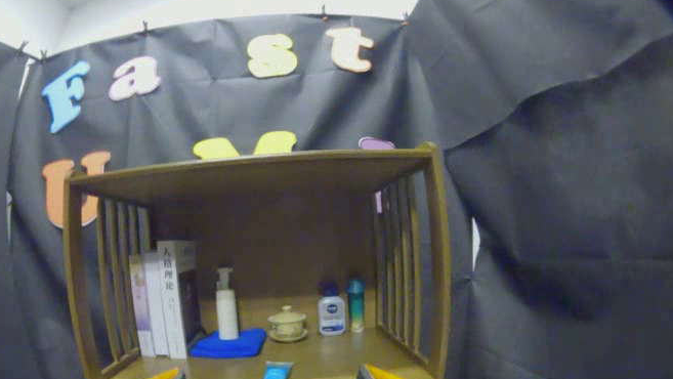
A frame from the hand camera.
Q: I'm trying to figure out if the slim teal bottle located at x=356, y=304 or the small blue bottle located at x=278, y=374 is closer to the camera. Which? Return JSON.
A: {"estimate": "small blue bottle"}
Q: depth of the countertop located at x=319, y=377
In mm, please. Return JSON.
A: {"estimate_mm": 448}
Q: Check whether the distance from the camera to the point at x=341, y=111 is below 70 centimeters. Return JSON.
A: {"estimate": false}
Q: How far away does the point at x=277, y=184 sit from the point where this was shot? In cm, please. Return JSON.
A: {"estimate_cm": 61.0}
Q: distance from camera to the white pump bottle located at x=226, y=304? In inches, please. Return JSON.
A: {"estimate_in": 25.4}
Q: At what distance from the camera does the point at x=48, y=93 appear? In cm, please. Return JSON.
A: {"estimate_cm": 101.3}
